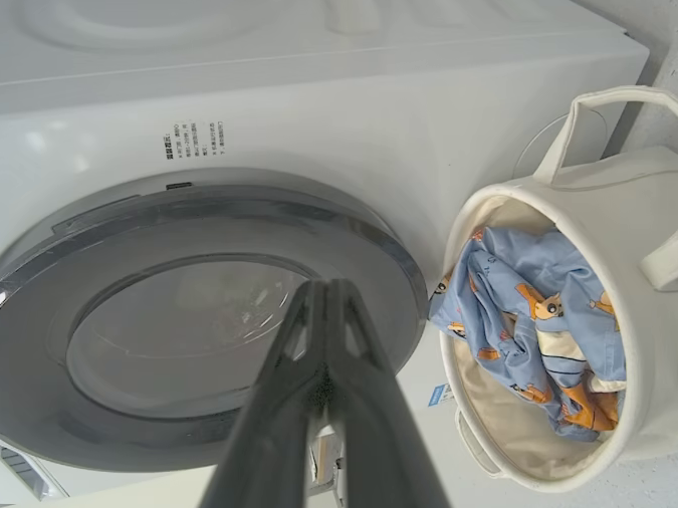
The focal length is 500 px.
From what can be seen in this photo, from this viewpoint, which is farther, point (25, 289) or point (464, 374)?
point (464, 374)

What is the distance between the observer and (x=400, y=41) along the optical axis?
1.484ft

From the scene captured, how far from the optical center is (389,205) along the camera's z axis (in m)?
0.486

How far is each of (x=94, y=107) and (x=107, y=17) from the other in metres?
0.164

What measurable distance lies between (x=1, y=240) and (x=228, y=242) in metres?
0.193

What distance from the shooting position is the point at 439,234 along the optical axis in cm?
52.6

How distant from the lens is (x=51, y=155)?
1.254 ft

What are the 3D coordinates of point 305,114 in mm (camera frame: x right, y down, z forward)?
(-28, -116, 412)

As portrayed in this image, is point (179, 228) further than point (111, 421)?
No

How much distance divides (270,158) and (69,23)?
9.46 inches

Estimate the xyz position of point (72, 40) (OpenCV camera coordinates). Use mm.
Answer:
(-241, -193, 440)

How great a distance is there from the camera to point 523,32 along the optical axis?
0.474 m

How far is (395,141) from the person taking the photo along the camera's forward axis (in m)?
0.448

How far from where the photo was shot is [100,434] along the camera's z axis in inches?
24.37

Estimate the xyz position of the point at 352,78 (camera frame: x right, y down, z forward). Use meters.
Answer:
(0.010, -0.144, 0.407)

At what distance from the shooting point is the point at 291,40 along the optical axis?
450mm

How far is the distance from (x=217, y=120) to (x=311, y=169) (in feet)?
0.301

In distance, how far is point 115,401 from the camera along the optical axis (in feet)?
1.955

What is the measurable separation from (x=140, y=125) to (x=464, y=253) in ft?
1.108

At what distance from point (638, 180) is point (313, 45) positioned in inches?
11.93
